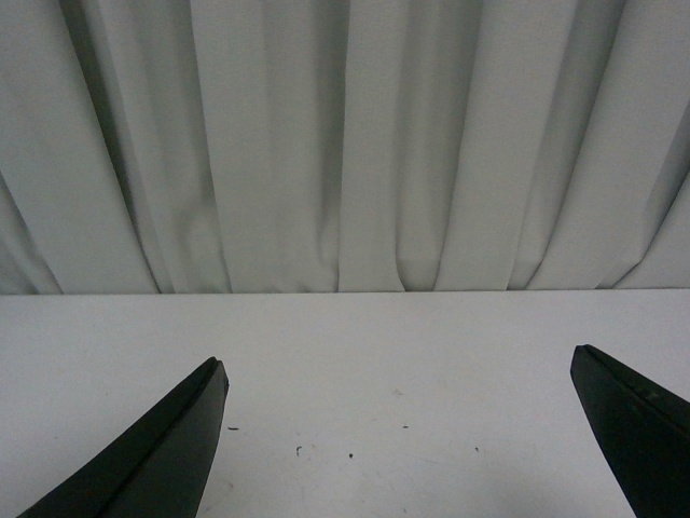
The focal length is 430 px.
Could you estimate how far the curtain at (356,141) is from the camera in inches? 16.7 inches
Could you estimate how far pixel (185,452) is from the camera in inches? 3.4 inches
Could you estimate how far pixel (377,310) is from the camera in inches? 21.4 inches
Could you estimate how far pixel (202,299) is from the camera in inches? 22.3 inches
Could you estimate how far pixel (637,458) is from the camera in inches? 3.0 inches
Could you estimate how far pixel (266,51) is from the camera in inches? 15.1 inches
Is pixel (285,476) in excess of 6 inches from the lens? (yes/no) yes
